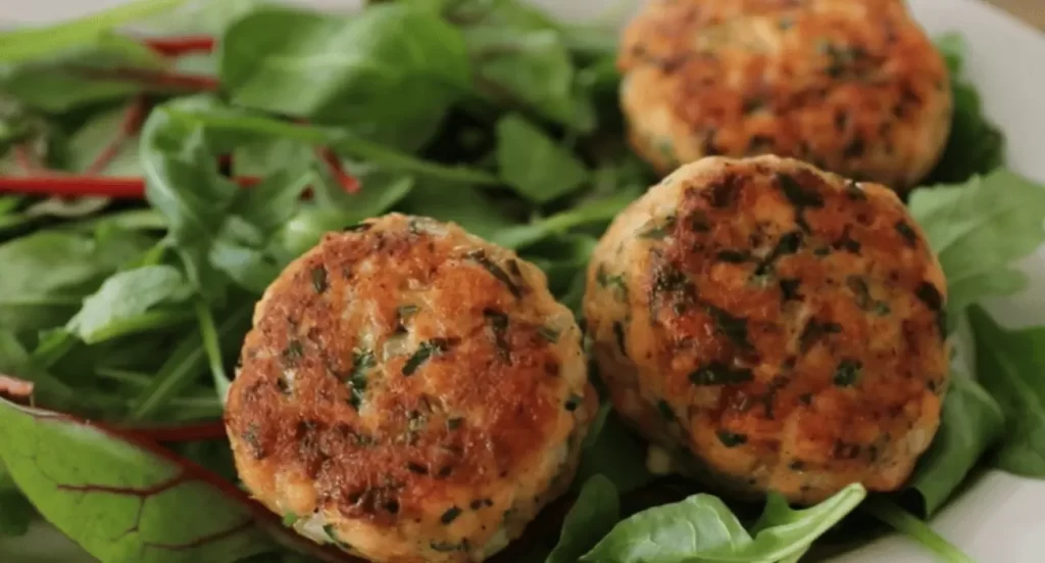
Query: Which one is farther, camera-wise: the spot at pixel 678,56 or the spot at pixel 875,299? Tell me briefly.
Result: The spot at pixel 678,56 is farther.
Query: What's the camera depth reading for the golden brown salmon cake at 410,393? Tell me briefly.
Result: Somewhere near 26.1 cm.
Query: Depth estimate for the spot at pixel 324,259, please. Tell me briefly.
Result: 27.8 cm from the camera.
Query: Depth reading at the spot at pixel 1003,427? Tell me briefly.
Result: 29.2 cm, roughly.
